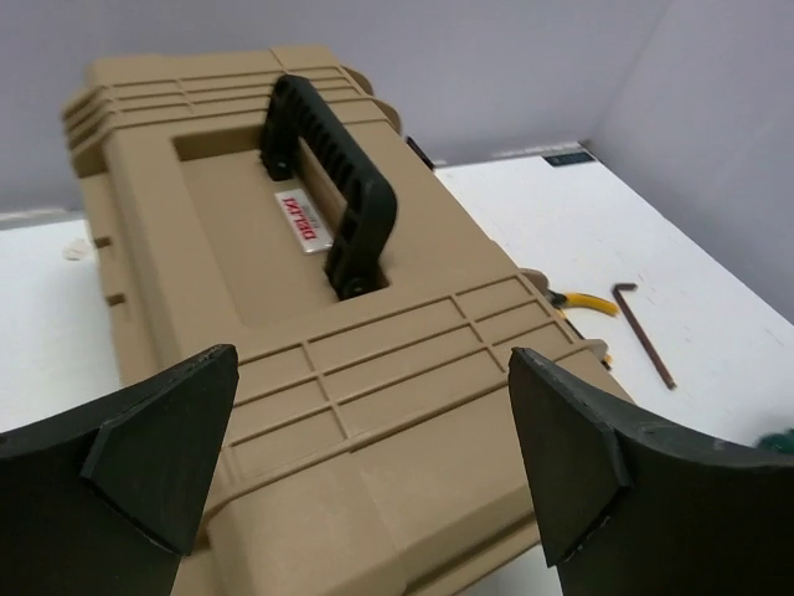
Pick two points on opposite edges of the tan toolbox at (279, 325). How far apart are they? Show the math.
Physical span ≈ 22.3 cm
Edge pixels: (120, 362), (517, 271)
Apparent span = √((517 - 120)² + (362 - 271)²) = 407 px
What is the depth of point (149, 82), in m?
0.35
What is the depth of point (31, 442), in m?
0.07
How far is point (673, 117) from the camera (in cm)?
80.6
